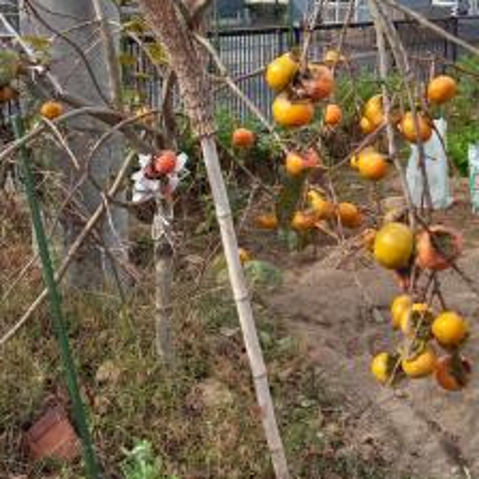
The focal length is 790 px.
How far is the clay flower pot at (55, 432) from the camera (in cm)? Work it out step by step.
Edge pixels: (53, 402), (53, 461)
Physical span: about 15.6 cm
Span in pixels = 461 - 402 = 59 px
Distance from the camera = focal length * physical span / span in pixels = 790 * 15.6 / 59 = 208.9 cm
